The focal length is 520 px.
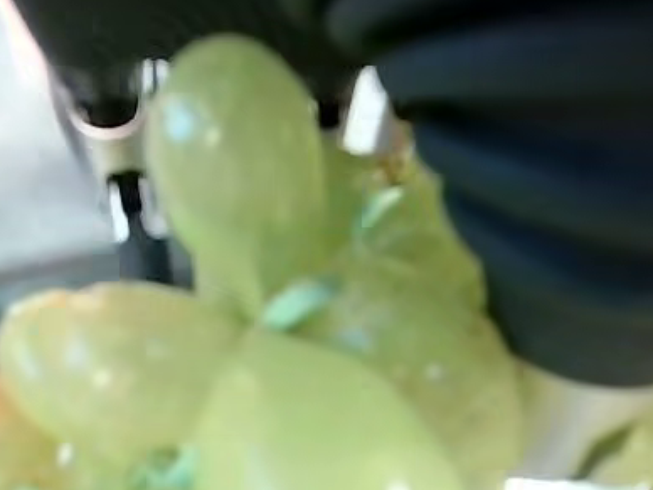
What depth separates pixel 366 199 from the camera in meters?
0.089

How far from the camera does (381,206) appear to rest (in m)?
0.084

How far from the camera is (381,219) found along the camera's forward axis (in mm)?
83

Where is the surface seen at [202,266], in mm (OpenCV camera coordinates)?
(-18, 3, 75)

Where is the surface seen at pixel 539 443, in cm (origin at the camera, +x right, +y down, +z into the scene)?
(2.9, 2.7, 7.1)

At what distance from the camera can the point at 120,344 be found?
2.43 inches

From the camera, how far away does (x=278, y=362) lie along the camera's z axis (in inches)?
2.46

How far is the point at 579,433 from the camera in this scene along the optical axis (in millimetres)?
69

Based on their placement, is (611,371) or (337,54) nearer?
(611,371)

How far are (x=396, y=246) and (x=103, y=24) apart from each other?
0.171 ft

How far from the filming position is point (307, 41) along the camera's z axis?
0.260 ft

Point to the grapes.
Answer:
[288,462]

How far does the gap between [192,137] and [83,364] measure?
0.032 metres

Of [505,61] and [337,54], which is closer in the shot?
[505,61]

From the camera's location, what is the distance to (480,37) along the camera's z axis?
0.180 ft

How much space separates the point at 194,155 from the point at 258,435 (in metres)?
0.037
